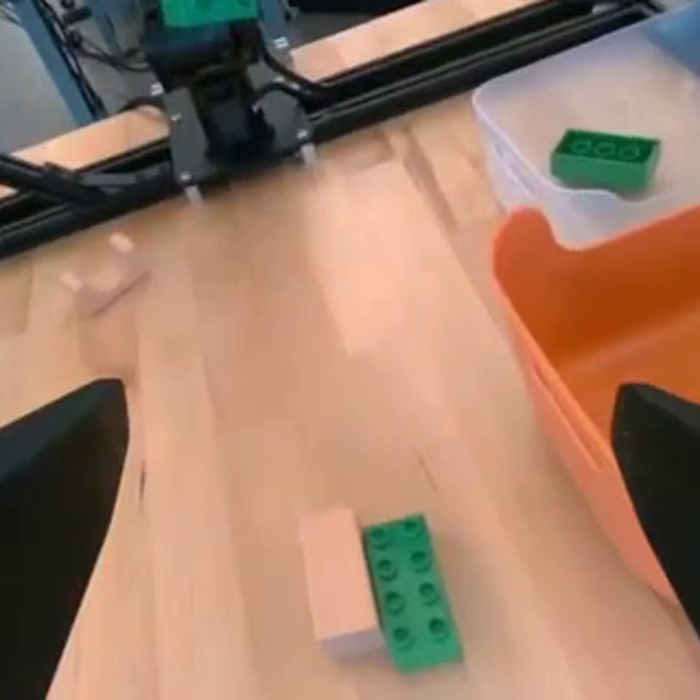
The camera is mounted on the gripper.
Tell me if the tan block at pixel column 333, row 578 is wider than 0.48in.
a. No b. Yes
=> b
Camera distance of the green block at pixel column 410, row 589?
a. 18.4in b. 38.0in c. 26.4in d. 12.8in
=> d
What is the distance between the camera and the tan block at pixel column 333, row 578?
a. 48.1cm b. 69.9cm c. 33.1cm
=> c
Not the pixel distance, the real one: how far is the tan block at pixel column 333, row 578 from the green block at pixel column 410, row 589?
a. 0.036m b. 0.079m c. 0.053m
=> a
